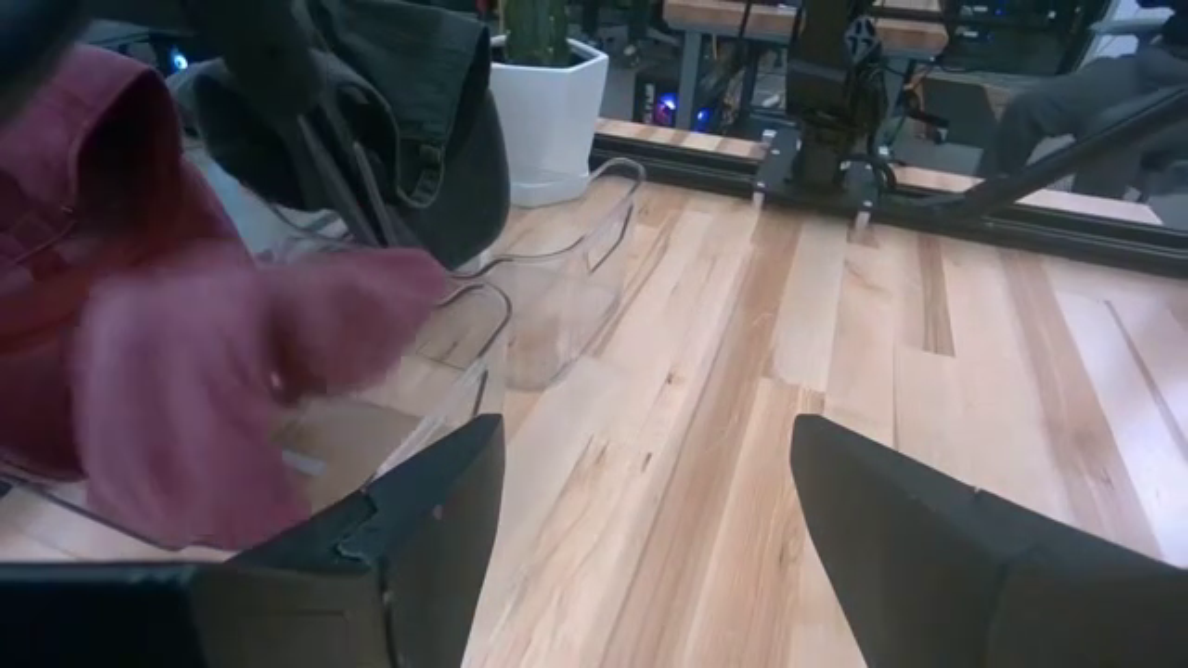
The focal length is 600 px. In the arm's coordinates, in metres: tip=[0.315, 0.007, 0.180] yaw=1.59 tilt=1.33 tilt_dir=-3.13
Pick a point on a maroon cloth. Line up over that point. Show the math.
Maroon cloth: at (108, 203)
Spot straight below the gripper: below the image
Offset right in the image ≈ -0.267 m
Offset up in the image ≈ 0.219 m
Image right, in the arm's axes = (cos(yaw), sin(yaw)) = (cos(1.59), sin(1.59)) = (-0.019, 1.000)
Image up, in the arm's axes = (-sin(yaw), cos(yaw)) = (-1.000, -0.019)
Move = offset right * image right + offset up * image up = -0.267 * (-0.019, 1.000) + 0.219 * (-1.000, -0.019) = (-0.214, -0.271) m
New position = tip + move = (0.315, 0.007) + (-0.214, -0.271) = (0.101, -0.264) m
Length of the move = sqrt((-0.214)^2 + (-0.271)^2) = 0.345 m
Lined up before the move (within 0.02 m)? 0.345 >= 0.02, so no
